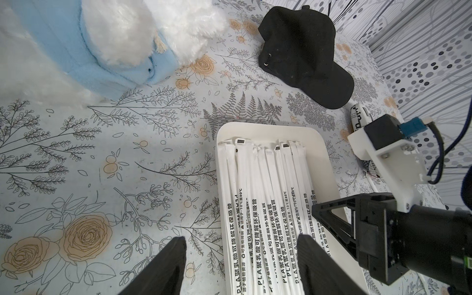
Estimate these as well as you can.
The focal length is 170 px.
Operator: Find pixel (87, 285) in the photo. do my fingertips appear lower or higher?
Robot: higher
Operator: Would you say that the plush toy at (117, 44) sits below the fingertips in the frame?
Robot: no
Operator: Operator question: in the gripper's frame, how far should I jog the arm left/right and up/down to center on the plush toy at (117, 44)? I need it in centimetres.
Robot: left by 8.6 centimetres and up by 9.6 centimetres
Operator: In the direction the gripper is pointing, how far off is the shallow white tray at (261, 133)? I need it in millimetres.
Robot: 174 millimetres
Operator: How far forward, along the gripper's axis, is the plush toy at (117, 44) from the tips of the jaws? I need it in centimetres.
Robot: 7.4 centimetres
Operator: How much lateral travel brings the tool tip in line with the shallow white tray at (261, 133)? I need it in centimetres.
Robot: right by 3.5 centimetres
